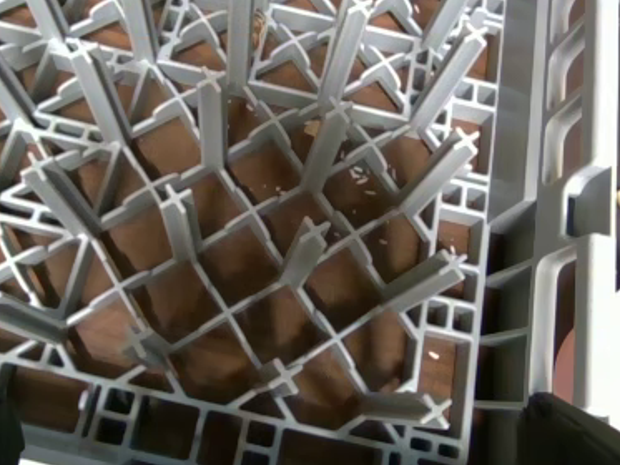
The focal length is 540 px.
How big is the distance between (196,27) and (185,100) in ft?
0.168

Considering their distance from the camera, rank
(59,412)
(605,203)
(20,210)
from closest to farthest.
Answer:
(605,203) → (59,412) → (20,210)

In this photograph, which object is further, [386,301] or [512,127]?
[512,127]

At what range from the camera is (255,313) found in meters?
0.275

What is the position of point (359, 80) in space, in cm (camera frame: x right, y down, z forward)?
(2.8, -8.7, 31.0)

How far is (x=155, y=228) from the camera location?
283mm

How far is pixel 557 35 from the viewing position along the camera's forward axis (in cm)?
28.3

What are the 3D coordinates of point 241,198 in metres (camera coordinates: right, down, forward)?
(-0.036, -0.018, 0.281)

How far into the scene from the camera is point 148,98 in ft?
0.983

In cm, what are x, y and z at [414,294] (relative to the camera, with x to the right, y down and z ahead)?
(4.6, 2.8, 24.4)

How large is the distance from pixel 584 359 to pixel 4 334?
0.249m

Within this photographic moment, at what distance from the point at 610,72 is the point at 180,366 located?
0.763ft

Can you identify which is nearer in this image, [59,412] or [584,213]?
[584,213]

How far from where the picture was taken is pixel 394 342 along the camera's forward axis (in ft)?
0.927

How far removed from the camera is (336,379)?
0.890 ft

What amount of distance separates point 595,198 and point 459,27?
0.162 metres

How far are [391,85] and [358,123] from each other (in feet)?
0.100

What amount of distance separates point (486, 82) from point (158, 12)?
0.203 m

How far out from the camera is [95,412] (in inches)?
9.64

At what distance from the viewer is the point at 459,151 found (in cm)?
22.6

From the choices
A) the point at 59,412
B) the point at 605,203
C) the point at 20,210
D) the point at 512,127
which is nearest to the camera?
the point at 605,203

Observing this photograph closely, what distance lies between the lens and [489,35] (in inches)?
13.61

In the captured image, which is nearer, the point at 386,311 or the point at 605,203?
the point at 605,203
